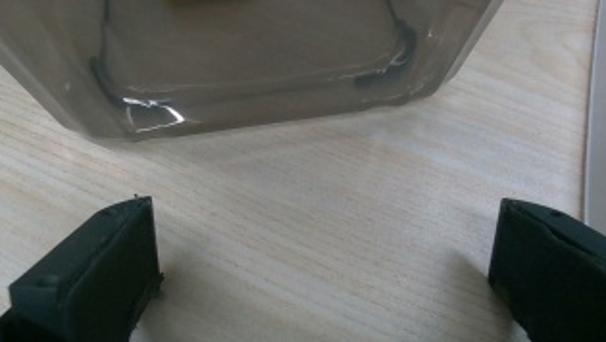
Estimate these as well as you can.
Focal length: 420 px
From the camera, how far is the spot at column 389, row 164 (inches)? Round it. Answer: Roughly 5 in
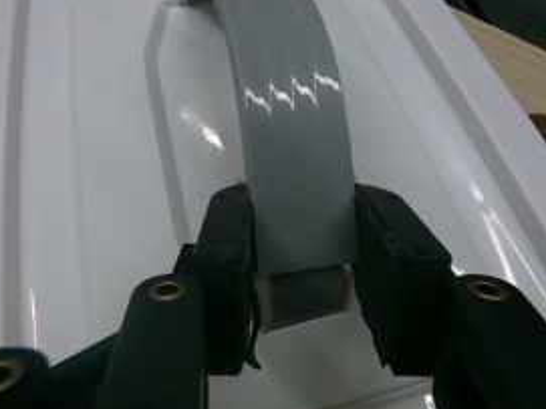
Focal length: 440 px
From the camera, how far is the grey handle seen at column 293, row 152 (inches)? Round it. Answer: Roughly 4 in
